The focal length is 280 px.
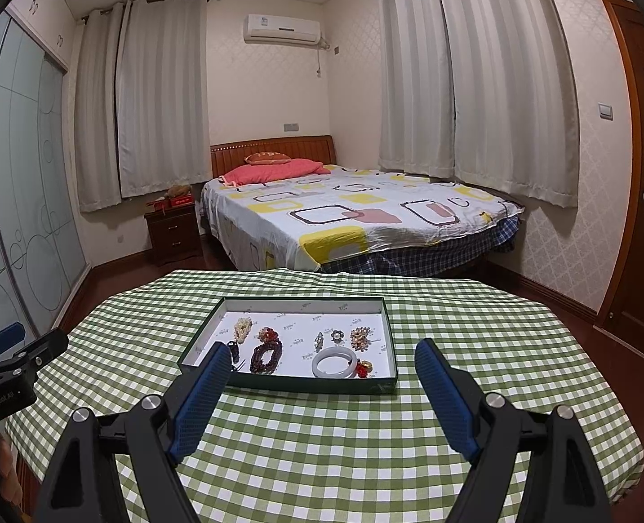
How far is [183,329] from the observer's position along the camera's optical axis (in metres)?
0.50

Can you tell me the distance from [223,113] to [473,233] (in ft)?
8.07

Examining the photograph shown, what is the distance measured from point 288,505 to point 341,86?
10.585 ft

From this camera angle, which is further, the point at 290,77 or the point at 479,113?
the point at 290,77

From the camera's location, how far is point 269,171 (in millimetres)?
2241

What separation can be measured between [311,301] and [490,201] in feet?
4.39

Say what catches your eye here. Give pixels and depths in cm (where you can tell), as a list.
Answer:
- white bangle (335, 363)
- bed (357, 217): 94.0 cm
- small red charm (363, 369): 38.1 cm
- dark red bead bracelet (266, 356)
- dark nightstand (173, 231): 210.6 cm
- shallow dark green box (295, 382): 34.6 cm

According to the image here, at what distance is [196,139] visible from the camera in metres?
2.19

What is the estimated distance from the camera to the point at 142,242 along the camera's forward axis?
228.6 centimetres

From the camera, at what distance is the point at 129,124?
1.77 m

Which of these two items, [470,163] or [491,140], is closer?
[491,140]

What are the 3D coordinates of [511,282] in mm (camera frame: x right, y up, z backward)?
(1260, -124, -1520)

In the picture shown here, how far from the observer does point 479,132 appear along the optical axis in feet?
4.62

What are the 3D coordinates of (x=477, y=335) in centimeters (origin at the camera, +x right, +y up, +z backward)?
(28.9, -13.4, -43.8)

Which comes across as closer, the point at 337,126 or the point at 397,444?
the point at 397,444

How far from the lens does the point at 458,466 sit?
0.22 metres

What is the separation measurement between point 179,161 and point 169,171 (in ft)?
0.43

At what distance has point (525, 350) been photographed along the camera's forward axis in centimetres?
37.9
